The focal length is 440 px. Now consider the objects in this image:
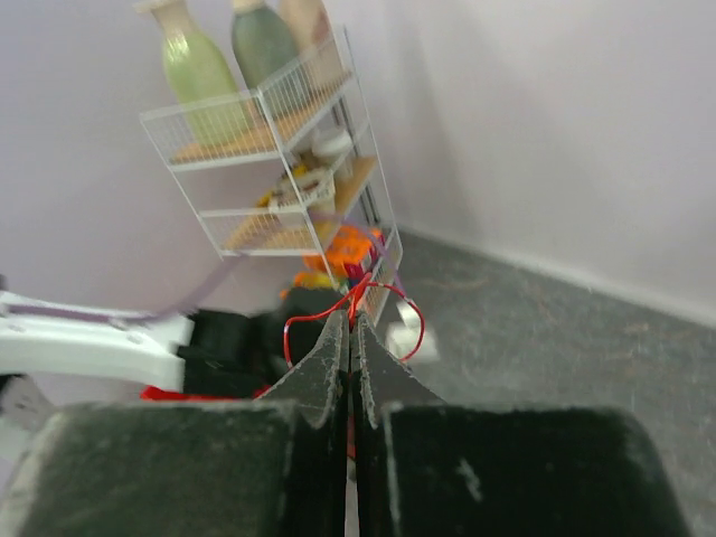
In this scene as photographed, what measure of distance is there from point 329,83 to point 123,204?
0.41 meters

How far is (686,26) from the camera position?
49.2 cm

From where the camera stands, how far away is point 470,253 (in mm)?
926

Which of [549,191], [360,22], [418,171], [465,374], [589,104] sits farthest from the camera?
[418,171]

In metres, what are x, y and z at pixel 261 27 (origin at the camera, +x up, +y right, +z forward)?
(0.320, -0.125, 0.573)

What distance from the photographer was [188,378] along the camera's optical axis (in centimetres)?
40.0

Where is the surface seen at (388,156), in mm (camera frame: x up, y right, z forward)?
(254, 73, 982)

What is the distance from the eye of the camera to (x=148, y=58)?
715mm

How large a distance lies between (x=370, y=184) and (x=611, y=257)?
54.8 centimetres

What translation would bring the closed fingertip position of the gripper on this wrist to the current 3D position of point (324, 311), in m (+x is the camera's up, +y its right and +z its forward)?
(-0.020, -0.026, 0.248)

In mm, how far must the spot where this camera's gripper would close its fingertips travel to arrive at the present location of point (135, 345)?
309

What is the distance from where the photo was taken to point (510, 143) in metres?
0.74

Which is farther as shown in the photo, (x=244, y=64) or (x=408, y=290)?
(x=408, y=290)

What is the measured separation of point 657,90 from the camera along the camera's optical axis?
546mm

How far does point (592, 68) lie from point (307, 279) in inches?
22.41

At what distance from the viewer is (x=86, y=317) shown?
15.51 inches

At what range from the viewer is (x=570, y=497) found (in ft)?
0.10

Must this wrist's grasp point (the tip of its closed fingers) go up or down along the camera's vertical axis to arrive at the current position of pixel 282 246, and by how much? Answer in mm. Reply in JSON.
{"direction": "up", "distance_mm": 53}

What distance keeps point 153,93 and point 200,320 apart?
50.5 cm

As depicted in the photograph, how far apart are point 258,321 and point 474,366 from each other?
41.2cm

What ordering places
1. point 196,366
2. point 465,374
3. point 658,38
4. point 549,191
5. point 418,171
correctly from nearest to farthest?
point 196,366 < point 658,38 < point 465,374 < point 549,191 < point 418,171

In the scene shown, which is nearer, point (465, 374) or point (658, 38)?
point (658, 38)

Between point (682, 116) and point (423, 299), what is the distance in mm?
488

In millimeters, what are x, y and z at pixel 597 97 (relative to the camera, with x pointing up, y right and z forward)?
(237, 335, 600)

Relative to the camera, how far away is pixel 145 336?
396 millimetres

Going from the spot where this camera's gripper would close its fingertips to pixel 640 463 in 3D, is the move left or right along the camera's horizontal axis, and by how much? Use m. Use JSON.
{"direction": "right", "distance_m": 0.023}

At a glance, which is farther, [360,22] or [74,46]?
[360,22]
